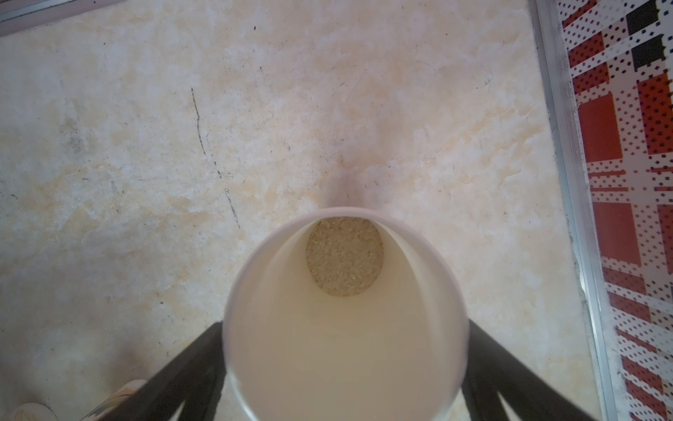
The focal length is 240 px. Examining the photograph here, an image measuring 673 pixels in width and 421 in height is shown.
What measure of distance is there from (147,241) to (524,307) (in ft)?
1.38

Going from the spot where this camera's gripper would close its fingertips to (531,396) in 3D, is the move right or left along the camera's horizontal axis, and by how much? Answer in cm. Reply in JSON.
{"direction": "right", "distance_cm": 4.7}

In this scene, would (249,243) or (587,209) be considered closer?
(249,243)

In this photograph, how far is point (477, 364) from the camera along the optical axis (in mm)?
79

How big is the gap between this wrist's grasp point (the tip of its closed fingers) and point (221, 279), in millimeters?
212

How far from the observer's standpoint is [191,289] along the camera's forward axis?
10.29 inches

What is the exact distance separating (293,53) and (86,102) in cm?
22.9

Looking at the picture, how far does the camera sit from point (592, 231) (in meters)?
0.29

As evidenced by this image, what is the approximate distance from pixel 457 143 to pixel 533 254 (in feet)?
0.46

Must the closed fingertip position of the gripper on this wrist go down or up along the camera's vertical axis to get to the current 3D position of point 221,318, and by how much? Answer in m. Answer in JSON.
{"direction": "down", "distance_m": 0.065}

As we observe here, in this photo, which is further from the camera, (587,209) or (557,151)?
(587,209)

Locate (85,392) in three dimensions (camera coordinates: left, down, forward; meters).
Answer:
(0.290, 0.197, 0.269)

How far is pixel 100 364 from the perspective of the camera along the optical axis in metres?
0.27

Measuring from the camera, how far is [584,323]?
10.18 inches

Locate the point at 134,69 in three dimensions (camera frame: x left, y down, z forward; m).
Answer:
(0.219, -0.136, 0.251)

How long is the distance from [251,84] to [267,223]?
139 mm

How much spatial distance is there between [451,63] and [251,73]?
21.1 centimetres

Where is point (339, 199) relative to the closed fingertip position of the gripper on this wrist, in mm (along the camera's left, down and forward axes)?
(0, -58, 159)

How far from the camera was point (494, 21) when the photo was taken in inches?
9.60

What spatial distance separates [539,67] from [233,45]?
1.060ft

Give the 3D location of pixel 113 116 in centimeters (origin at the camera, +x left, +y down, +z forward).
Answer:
(24.3, -9.1, 25.3)

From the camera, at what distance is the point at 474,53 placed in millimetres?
246

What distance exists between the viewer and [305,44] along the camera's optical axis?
0.812 feet

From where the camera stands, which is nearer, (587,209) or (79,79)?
(79,79)

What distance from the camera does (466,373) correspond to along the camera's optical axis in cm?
8.5
